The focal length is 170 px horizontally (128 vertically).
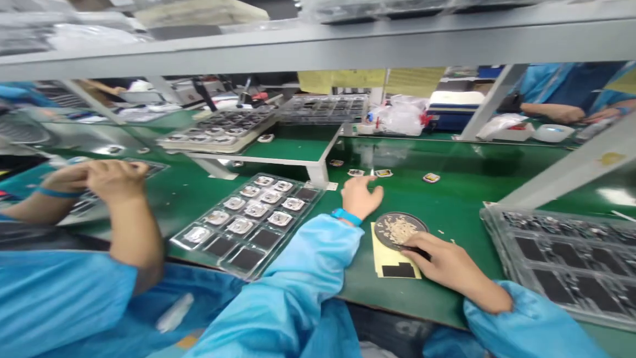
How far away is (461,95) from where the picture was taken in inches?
27.35

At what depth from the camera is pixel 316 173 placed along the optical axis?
1.516 feet

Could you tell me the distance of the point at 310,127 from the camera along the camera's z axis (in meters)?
0.637

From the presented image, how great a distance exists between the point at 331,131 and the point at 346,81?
0.224 metres

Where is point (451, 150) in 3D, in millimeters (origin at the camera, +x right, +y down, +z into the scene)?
(611, -176, 716)

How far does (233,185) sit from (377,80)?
2.288 ft

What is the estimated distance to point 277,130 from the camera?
60.7 cm

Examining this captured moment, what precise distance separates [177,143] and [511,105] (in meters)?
1.174

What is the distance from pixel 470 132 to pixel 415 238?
0.644 meters

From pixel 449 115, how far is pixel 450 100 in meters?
0.087

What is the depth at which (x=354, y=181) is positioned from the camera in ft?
1.315

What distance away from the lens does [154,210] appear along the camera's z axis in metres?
0.561

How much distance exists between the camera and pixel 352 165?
0.897 metres

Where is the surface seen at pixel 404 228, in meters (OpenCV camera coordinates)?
(0.197, 0.149, 0.364)

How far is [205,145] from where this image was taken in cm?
48.4

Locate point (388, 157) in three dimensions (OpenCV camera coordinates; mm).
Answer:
(370, -147, 865)

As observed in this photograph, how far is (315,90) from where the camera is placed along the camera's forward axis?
0.664 m
